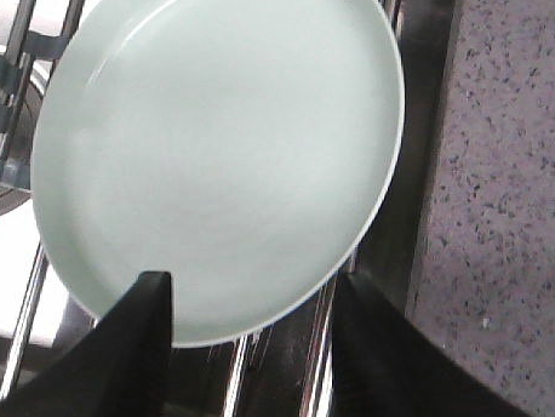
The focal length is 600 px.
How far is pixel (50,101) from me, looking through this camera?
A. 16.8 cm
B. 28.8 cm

B

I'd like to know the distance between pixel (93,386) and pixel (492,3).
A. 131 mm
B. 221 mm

B

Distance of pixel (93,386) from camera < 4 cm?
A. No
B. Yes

A

